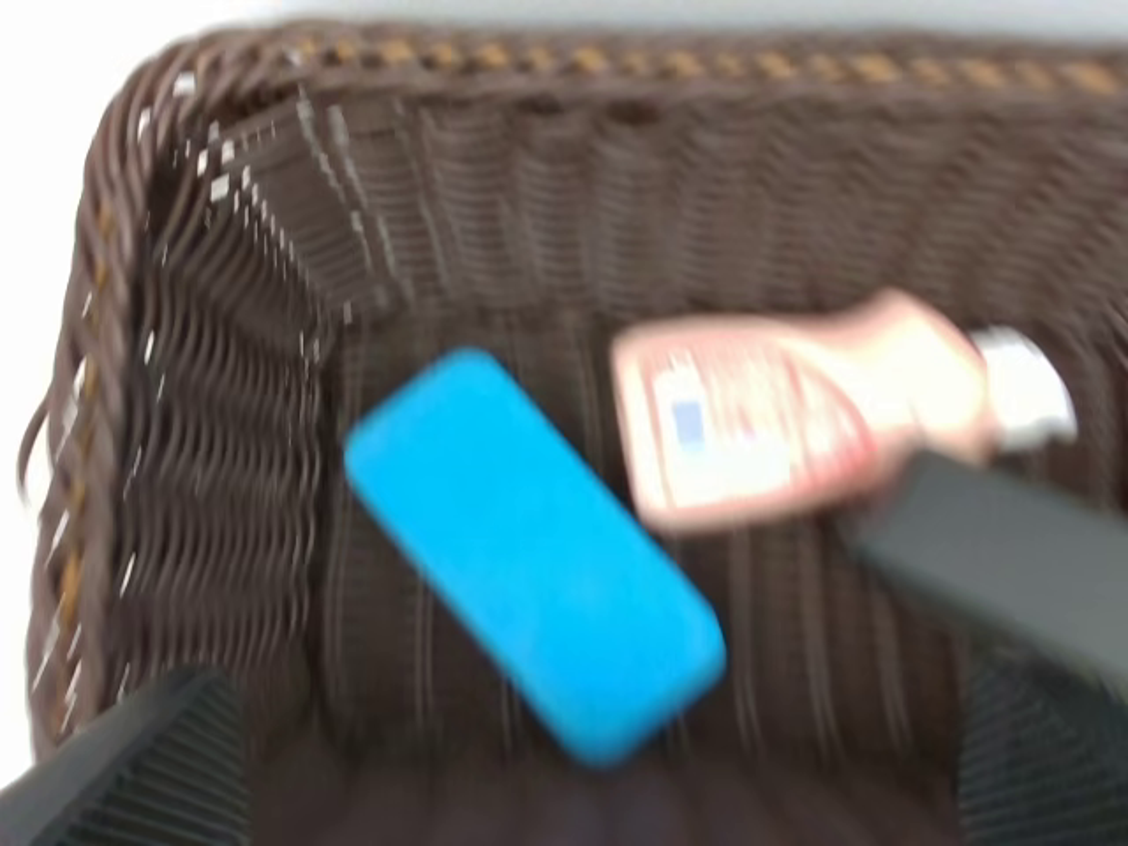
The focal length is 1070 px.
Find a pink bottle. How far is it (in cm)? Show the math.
Location: (794, 415)
Edges: (620, 436), (1054, 369)
Apparent size = sqrt((1054 - 620)**2 + (436 - 369)**2) = 439 px
Physical size ~ 11.4 cm
Distance = focal length * physical size / apparent size = 1070 * 11.4 / 439 = 27.8 cm
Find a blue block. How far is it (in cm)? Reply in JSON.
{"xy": [531, 556], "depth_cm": 27.1}
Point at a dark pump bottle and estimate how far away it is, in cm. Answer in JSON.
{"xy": [1005, 549], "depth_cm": 23.0}
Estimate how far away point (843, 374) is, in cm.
27.3
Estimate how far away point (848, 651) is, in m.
0.29
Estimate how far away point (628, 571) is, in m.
0.27
